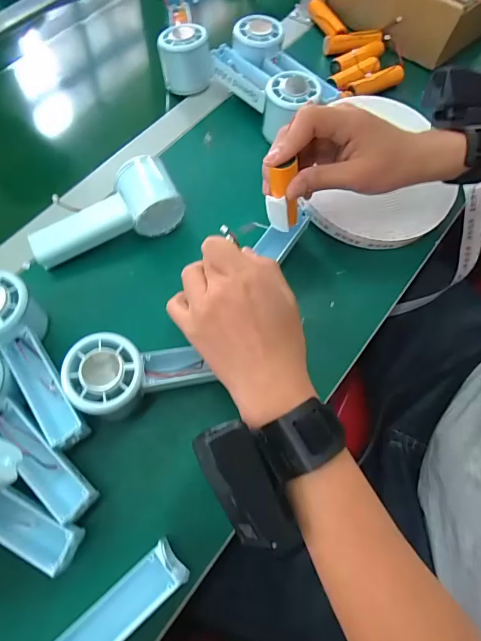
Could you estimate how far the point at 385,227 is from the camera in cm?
38.5

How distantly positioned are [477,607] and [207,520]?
8.39 inches

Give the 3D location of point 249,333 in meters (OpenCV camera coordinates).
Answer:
(0.003, 0.007, 0.262)

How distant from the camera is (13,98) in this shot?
77.9 cm

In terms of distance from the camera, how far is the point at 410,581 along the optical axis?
22.8 cm

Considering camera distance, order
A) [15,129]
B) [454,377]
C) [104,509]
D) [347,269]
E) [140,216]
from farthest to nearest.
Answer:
[15,129] > [454,377] > [347,269] > [140,216] > [104,509]

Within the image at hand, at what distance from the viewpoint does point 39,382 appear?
0.302 meters

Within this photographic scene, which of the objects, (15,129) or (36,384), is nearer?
(36,384)

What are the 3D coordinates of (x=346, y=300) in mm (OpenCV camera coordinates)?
(95, -21, 378)

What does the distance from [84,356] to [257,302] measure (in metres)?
0.132

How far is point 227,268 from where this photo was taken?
26.8 centimetres

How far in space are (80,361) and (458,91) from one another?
361 mm

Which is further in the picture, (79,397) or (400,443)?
(400,443)

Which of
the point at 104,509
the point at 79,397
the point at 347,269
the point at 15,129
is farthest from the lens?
the point at 15,129

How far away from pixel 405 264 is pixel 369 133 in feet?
0.502

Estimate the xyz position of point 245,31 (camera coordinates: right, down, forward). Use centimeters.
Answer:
(0.2, -34.0, 43.5)

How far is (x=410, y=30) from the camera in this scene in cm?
47.7

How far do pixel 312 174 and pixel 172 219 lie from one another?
144mm

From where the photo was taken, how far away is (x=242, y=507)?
232mm

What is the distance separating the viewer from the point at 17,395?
280 millimetres

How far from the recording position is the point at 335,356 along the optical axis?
364mm

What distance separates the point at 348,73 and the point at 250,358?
1.315 ft

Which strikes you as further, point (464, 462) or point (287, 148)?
point (464, 462)
